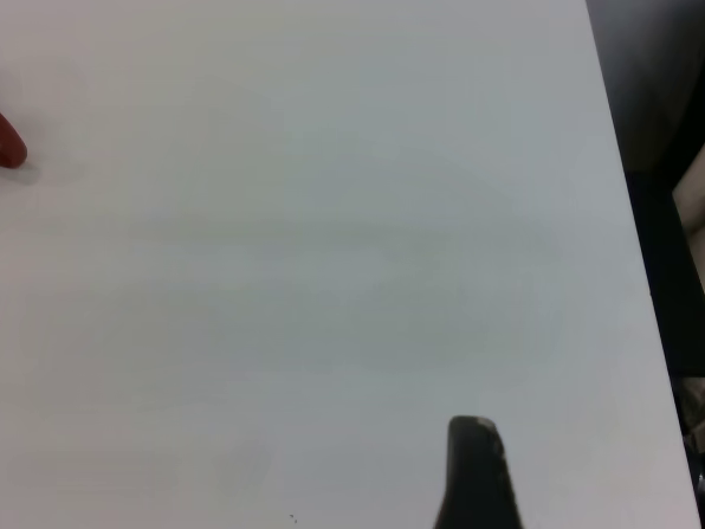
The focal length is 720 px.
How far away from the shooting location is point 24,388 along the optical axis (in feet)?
1.58

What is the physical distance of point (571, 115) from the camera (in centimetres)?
60.9

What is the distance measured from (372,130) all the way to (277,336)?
0.649ft

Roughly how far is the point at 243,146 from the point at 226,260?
4.21 inches

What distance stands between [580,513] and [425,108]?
13.26 inches

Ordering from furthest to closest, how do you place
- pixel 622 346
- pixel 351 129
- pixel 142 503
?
pixel 351 129 > pixel 622 346 > pixel 142 503

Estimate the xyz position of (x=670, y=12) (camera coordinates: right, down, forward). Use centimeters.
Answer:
(44.4, -35.3, 101.8)

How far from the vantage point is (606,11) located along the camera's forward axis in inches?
40.77

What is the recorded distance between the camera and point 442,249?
54.2cm

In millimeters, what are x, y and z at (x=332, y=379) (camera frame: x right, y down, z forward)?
(-13, 78, 489)

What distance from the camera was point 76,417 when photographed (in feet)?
1.55

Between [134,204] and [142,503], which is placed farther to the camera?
[134,204]

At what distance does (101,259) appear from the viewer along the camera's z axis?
529 mm

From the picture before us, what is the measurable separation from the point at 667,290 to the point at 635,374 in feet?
1.46

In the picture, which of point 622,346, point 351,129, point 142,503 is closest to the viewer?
point 142,503

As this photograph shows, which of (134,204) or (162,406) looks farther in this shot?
(134,204)

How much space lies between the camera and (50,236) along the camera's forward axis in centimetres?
53.7

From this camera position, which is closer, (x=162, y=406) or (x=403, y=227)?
(x=162, y=406)

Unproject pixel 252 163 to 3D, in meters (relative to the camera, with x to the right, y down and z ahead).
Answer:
(-0.080, -0.080, 0.575)

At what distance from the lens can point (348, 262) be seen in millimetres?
534

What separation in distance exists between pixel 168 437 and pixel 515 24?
466 millimetres

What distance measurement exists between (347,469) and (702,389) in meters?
0.71

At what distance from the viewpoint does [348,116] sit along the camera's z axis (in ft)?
1.97
